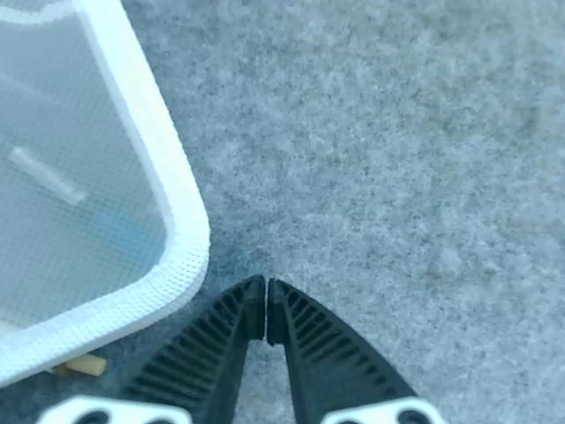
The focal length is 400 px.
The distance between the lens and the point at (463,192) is 0.139 m.
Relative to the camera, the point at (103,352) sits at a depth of 0.127 m.
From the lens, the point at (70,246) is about 0.131 m away.
